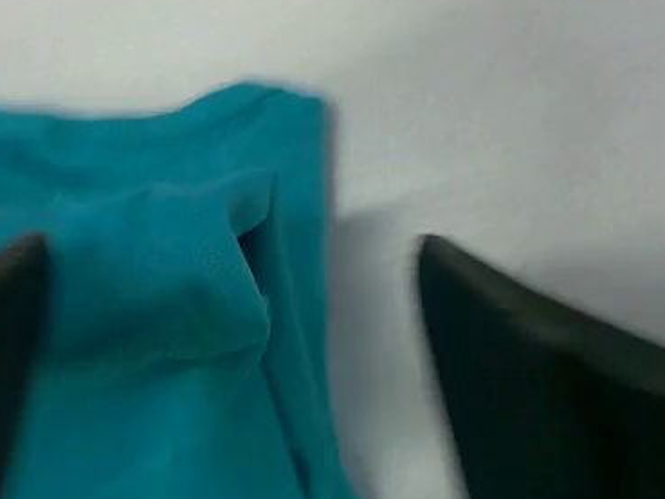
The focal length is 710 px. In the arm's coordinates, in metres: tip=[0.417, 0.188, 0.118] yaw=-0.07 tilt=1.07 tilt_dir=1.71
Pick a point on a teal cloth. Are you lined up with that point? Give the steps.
Teal cloth: at (175, 460)
Where the gripper would land if lowered straight down: (338, 247)
Offset right in the picture ≈ -0.049 m
Offset up in the picture ≈ -0.071 m
Picture right, in the arm's axes = (cos(yaw), sin(yaw)) = (cos(-0.07), sin(-0.07)) = (0.998, -0.070)
Picture up, in the arm's axes = (-sin(yaw), cos(yaw)) = (0.070, 0.998)
Move = offset right · picture right + offset up · picture up = -0.049 · (0.998, -0.070) + (-0.071) · (0.070, 0.998) = (-0.054, -0.067) m
Target = tip + move = (0.417, 0.188) + (-0.054, -0.067) = (0.363, 0.121) m
Distance to move = √((-0.054)² + (-0.067)²) = 0.086 m
Lined up (within 0.02 m)? 0.086 ≥ 0.02, so no
